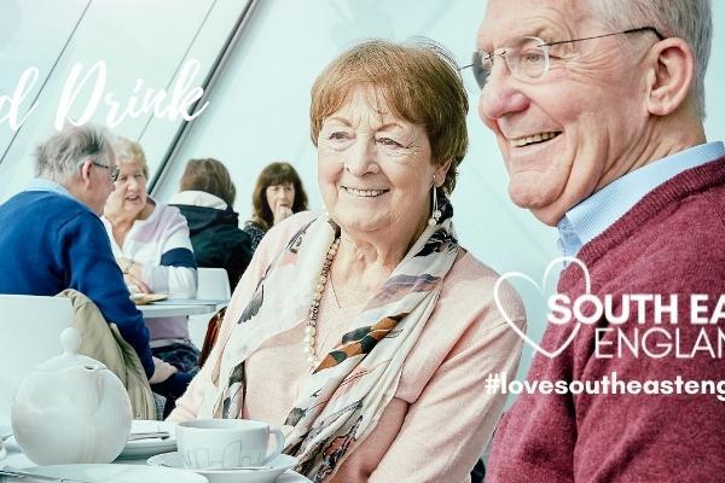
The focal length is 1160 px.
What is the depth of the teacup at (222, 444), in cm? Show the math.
Opposite edges: (176, 444), (281, 444)
Actual size ≈ 13.6 cm
Size in the image = 281 - 176 = 105 px
Distance from the camera = focal length · actual size / size in the image = 1160 · 13.6 / 105 = 150.2 cm
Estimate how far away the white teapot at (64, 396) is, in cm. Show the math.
Opposite edges: (71, 327), (71, 464)
Actual size ≈ 18.2 cm
Size in the image = 464 - 327 = 137 px
Distance from the camera = focal length · actual size / size in the image = 1160 · 18.2 / 137 = 154.1 cm
